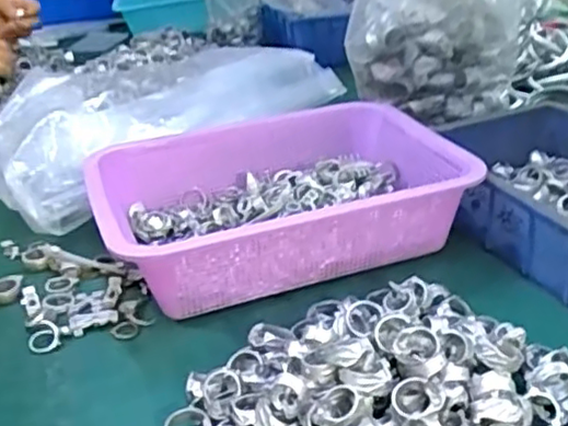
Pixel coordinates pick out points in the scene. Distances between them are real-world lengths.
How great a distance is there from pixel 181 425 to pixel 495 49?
20.75 inches

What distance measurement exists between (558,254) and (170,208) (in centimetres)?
34.0

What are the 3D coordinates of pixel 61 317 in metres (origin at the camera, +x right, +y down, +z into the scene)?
(-0.172, 0.081, 0.555)

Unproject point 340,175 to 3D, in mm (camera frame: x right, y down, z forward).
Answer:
(52, -34, 635)

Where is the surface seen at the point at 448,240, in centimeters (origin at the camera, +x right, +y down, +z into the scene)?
(14.5, 2.4, 61.0)

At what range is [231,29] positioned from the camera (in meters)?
1.212

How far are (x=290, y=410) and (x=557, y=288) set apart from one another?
9.82 inches

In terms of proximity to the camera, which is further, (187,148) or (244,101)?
(244,101)

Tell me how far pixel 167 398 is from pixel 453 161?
306 mm

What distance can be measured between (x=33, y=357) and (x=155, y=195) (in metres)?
0.213

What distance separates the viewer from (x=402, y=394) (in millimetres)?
397

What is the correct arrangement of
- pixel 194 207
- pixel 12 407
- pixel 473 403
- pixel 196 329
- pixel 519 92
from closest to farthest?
pixel 473 403 < pixel 12 407 < pixel 196 329 < pixel 194 207 < pixel 519 92

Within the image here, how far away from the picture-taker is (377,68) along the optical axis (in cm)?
75.1

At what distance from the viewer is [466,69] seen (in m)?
0.730

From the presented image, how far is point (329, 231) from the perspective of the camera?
1.884ft

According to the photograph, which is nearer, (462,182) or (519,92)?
(462,182)

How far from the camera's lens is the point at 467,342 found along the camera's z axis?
1.396 ft

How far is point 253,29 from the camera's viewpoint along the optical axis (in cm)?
125.2

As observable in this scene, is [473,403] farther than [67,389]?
No

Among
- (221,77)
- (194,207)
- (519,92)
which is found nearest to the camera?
(194,207)

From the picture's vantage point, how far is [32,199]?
24.31 inches

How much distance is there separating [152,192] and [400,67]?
0.957 ft

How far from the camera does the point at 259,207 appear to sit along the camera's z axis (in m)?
0.620
